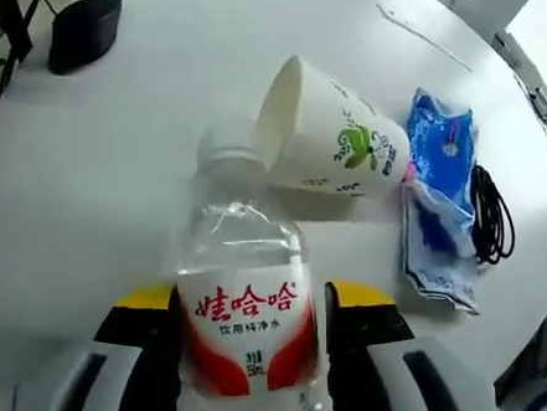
Between the spot at (x=169, y=245) and the spot at (x=261, y=68), the one closer to the camera is the spot at (x=169, y=245).
Between the spot at (x=349, y=123) and the spot at (x=151, y=29), the one closer to the camera is the spot at (x=349, y=123).
Between the spot at (x=230, y=77) and the spot at (x=73, y=104), the one closer to the camera is the spot at (x=73, y=104).
As far as I can tell, the spot at (x=241, y=94) is eighteen centimetres from the camera.
The estimated distance from the spot at (x=73, y=104) to the spot at (x=230, y=77) is twelve centimetres.
From the spot at (x=169, y=245) to the spot at (x=349, y=123) it is eleven centimetres.
Between the spot at (x=241, y=94) and the spot at (x=261, y=68), the distance is four centimetres.
